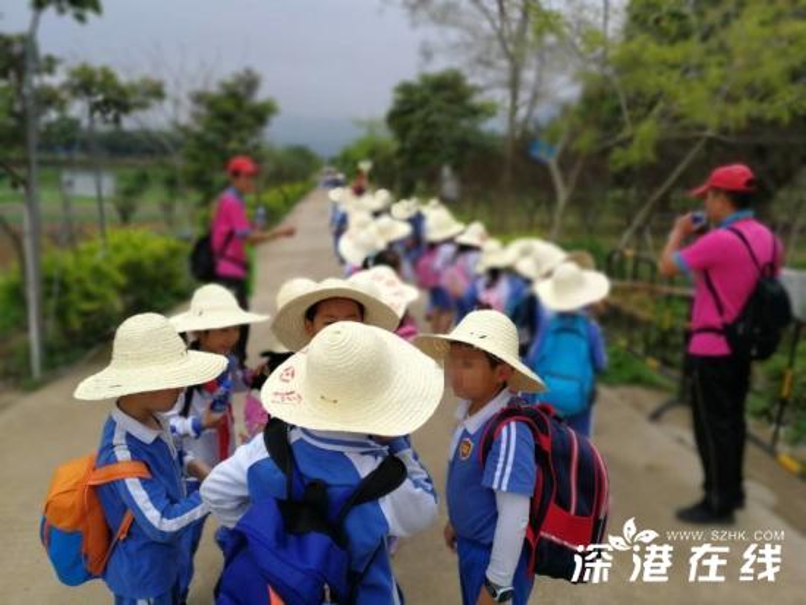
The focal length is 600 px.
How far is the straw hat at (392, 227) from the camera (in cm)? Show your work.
Endpoints: (375, 227), (411, 227)
Physical size ≈ 33.6 cm
Apparent size = 411 - 375 = 36 px
Depth = focal length × physical size / apparent size = 600 × 33.6 / 36 = 560.0 cm
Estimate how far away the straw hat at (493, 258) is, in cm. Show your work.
Endpoints: (479, 256), (515, 256)
Physical size ≈ 27.1 cm
Apparent size = 515 - 479 = 36 px
Depth = focal length × physical size / apparent size = 600 × 27.1 / 36 = 451.7 cm
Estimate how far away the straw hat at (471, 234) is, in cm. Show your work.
Endpoints: (455, 237), (487, 237)
Physical size ≈ 27.4 cm
Apparent size = 487 - 455 = 32 px
Depth = focal length × physical size / apparent size = 600 × 27.4 / 32 = 513.8 cm
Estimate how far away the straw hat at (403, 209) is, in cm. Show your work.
Endpoints: (390, 208), (420, 208)
Physical size ≈ 37.7 cm
Apparent size = 420 - 390 = 30 px
Depth = focal length × physical size / apparent size = 600 × 37.7 / 30 = 754.0 cm
